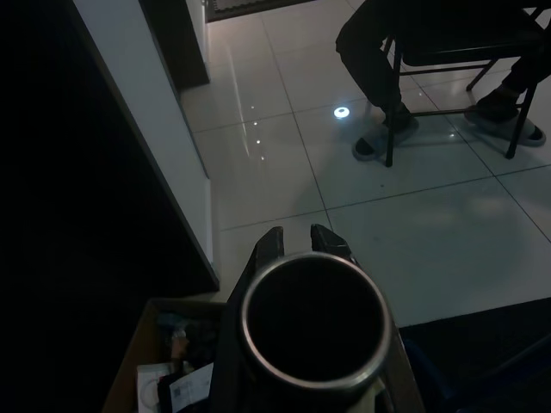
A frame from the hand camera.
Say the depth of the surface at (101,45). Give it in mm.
364

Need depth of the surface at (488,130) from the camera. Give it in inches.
39.1

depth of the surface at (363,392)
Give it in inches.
2.2

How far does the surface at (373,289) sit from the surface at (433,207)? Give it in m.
0.914

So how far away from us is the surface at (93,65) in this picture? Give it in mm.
346

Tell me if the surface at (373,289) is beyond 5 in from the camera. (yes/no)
No

